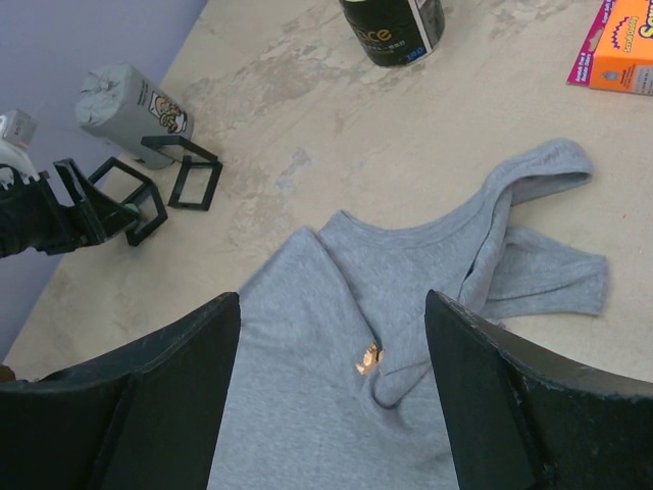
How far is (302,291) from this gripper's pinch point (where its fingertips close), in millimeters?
274

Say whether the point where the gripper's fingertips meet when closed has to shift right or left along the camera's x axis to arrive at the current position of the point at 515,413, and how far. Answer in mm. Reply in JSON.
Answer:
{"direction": "right", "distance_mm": 35}

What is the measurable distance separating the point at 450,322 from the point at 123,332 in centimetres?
52.2

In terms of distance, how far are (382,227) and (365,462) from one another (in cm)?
22.0

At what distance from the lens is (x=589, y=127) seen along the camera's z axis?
35.5 cm

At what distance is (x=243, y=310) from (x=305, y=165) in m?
0.184

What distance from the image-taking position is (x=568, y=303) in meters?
0.314

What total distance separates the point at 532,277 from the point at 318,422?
0.759 ft

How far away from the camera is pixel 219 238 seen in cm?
50.4

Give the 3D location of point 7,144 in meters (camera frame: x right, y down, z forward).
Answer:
(-0.333, -0.109, 0.404)

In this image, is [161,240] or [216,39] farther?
[216,39]

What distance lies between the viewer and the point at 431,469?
12.77 inches

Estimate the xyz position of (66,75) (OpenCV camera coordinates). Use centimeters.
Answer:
(-39.6, -26.0, 58.6)

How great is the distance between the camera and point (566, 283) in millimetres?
318

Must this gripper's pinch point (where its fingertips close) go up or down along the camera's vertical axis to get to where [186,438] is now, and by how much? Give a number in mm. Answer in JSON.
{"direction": "down", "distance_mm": 27}

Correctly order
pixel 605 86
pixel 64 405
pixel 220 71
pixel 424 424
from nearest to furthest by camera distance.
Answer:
pixel 64 405
pixel 424 424
pixel 605 86
pixel 220 71

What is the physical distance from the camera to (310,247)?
42.1 centimetres

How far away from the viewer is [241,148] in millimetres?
538

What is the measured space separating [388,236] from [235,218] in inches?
8.12

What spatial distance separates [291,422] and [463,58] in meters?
0.419

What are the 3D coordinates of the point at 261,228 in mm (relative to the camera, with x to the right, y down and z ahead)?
(-87, -28, 481)

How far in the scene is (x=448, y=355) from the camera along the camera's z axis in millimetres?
116

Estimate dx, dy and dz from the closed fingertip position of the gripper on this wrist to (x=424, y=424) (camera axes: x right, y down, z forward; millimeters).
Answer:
(72, 118, 164)

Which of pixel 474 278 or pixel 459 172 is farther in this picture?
pixel 459 172

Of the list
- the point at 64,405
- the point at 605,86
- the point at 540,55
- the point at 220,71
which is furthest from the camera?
the point at 220,71

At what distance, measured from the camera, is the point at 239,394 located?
42.1 cm
